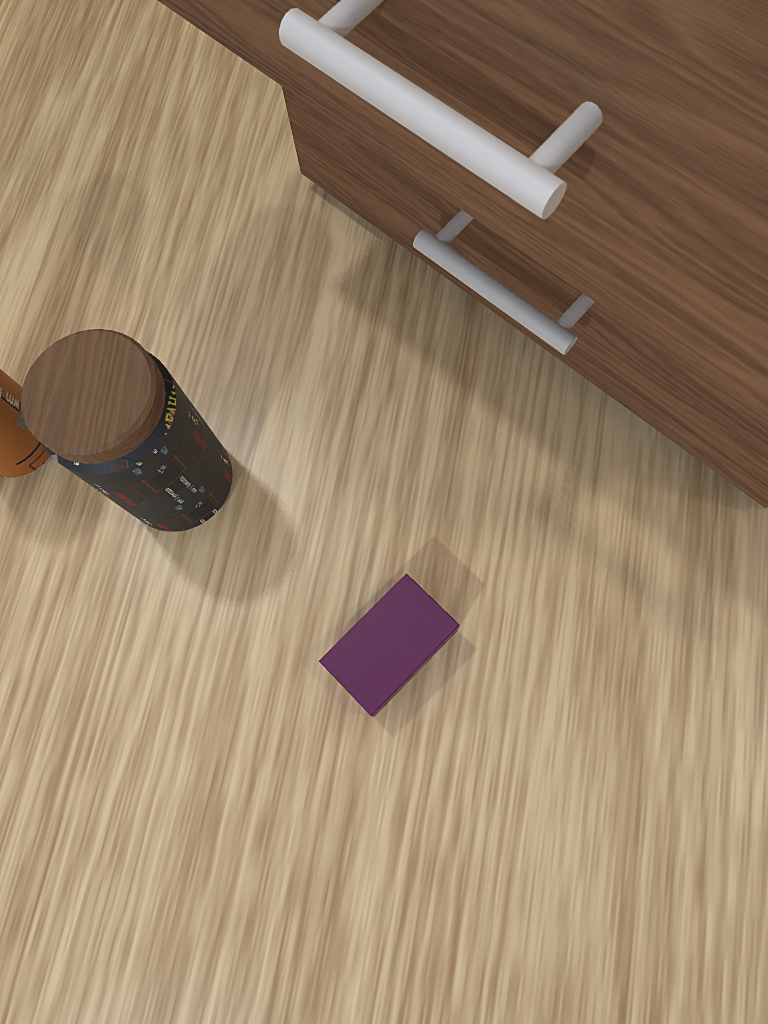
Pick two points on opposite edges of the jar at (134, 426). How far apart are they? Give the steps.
Physical size ≈ 6.4 cm
Opposite edges: (88, 483), (173, 378)
Size in the image = sqrt((173 - 88)^2 + (483 - 378)^2) = 135 px
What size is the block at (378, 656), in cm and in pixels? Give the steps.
Physical size ≈ 6.6 cm
Opposite edges: (345, 689), (434, 601)
Size in the image = sqrt((434 - 345)^2 + (689 - 601)^2) = 125 px
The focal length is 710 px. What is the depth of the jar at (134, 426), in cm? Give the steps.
Distance = focal length * physical size / size in the image = 710 * 6.4 / 135 = 33.7 cm
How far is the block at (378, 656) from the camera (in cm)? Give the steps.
Distance = focal length * physical size / size in the image = 710 * 6.6 / 125 = 37.5 cm
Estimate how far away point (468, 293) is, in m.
0.456
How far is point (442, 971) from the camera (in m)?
0.362
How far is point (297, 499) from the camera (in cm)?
43.7
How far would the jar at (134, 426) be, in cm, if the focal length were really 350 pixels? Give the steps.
Distance = focal length * physical size / size in the image = 350 * 6.4 / 135 = 16.6 cm
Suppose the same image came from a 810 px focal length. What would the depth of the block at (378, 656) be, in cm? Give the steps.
Distance = focal length * physical size / size in the image = 810 * 6.6 / 125 = 42.8 cm
